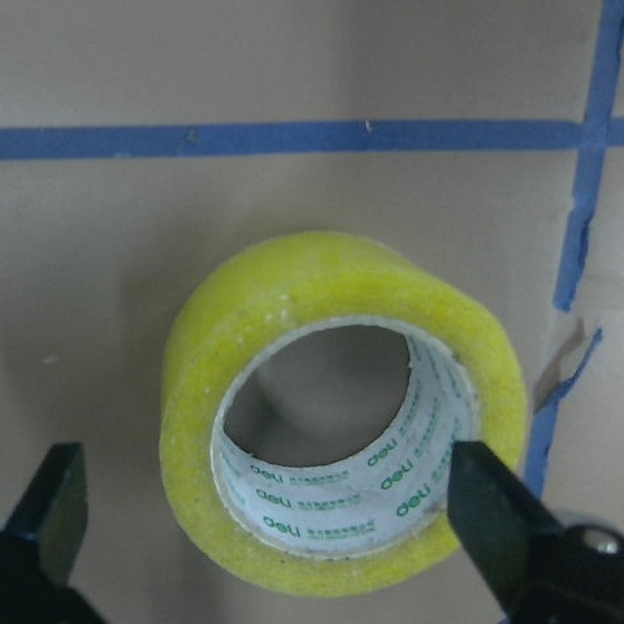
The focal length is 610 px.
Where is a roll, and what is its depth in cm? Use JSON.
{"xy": [351, 525], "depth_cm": 20.6}
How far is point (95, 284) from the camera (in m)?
0.207
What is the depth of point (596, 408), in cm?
24.1
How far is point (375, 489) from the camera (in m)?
0.217
